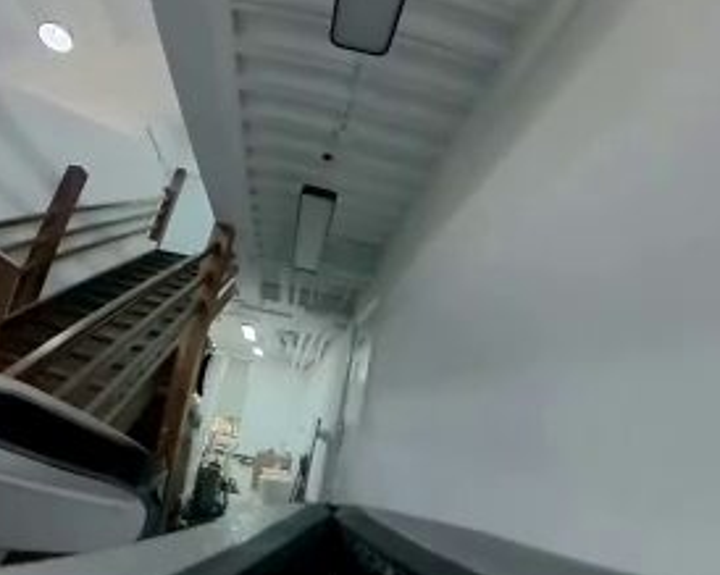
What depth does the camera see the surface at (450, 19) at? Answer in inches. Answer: 52.6 inches
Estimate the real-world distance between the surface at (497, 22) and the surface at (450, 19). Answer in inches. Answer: 6.9 inches
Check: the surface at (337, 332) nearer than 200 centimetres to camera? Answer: No
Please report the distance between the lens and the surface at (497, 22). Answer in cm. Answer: 130.3 centimetres
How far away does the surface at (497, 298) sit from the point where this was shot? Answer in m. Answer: 1.164 metres
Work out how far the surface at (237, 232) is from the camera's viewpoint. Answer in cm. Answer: 305.7 centimetres
